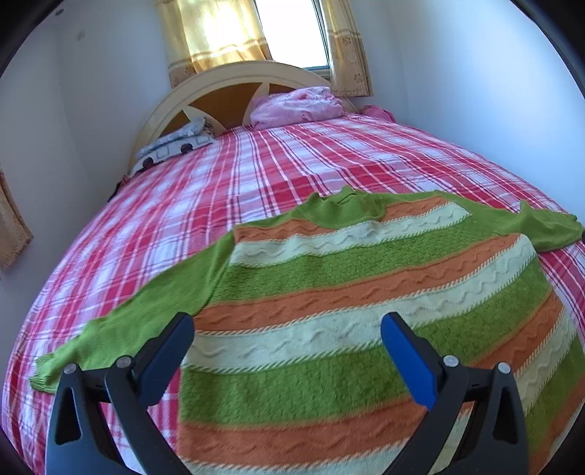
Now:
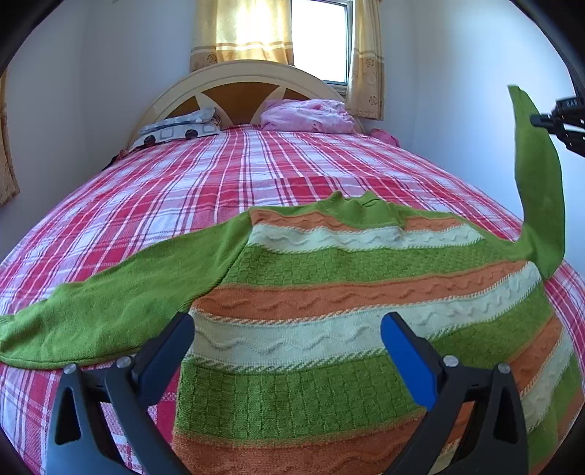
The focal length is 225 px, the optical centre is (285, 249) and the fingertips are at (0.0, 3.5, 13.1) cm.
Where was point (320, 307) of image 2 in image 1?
[286, 315]
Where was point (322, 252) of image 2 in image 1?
[294, 261]
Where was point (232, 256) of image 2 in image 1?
[218, 277]
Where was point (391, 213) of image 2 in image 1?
[365, 207]
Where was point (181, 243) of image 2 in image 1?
[179, 270]
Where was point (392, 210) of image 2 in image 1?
[368, 203]
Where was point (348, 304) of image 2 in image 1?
[310, 310]
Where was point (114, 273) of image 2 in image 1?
[130, 304]
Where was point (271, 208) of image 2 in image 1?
[253, 222]
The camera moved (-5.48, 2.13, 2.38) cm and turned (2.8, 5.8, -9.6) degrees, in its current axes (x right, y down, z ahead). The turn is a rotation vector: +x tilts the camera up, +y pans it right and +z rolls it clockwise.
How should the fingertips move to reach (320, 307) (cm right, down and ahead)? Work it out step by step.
Match in image 1: (286, 315)
Lens distortion: small
With the camera's turn undone = (286, 315) rotated by (-2.8, -5.8, 9.6) degrees = (251, 325)
Disparity in x = 251 - 320 = -69 px
Pixels from centre = 251 - 285 = -34 px
Depth = (focal length * move right - pixels from centre * move ahead) / disparity = (225 * (-5.48) - (-34) * 2.38) / (-69) = (-1233 - (-80.92)) / (-69) = -1152.08 / (-69) = 16.7 cm
Right of the camera = (x - centre x) * depth / focal length = (320 - 285) * 16.7 / 225 = 2.6 cm
Down from the camera = (y - centre y) * depth / focal length = (307 - 249) * 16.7 / 225 = 4.3 cm
Offset = (right, down, depth) - fingertips = (2.6, 4.3, 16.7) - (0.0, 3.5, 13.1) = (2.6, 0.8, 3.6) cm
Between the fingers? no
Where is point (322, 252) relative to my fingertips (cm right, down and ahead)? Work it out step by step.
Match in image 1: (294, 261)
Lens distortion: small
With the camera's turn undone = (294, 261) rotated by (-2.8, -5.8, 9.6) degrees = (268, 271)
Disparity in x = 268 - 322 = -54 px
Pixels from centre = 268 - 285 = -17 px
Depth = (focal length * move right - pixels from centre * move ahead) / disparity = (225 * (-5.48) - (-17) * 2.38) / (-54) = (-1233 - (-40.46)) / (-54) = -1192.54 / (-54) = 22.1 cm
Right of the camera = (x - centre x) * depth / focal length = (322 - 285) * 22.1 / 225 = 3.6 cm
Down from the camera = (y - centre y) * depth / focal length = (252 - 249) * 22.1 / 225 = 0.3 cm
Offset = (right, down, depth) - fingertips = (3.6, 0.3, 22.1) - (0.0, 3.5, 13.1) = (3.6, -3.2, 9.0) cm
Between the fingers? no
